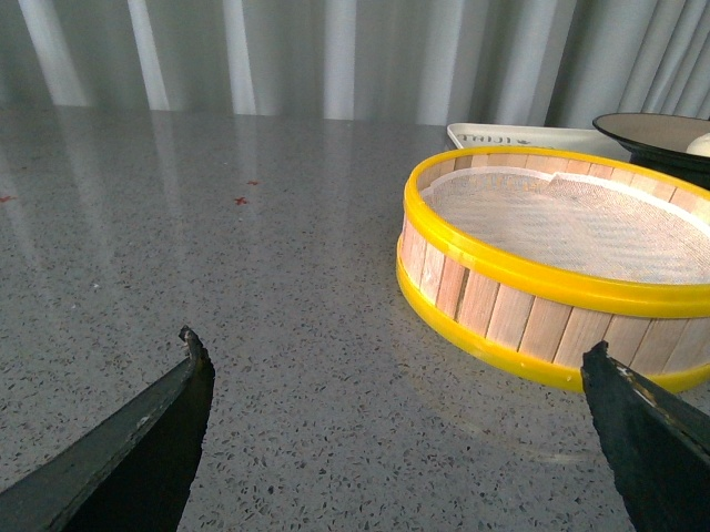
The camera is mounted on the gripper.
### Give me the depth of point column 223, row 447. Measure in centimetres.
19.4 centimetres

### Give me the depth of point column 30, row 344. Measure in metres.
0.243 metres

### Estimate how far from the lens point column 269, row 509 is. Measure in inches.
6.7 inches

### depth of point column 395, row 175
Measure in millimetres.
497 millimetres

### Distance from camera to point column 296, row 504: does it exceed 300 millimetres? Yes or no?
No

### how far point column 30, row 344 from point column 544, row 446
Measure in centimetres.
27.3 centimetres

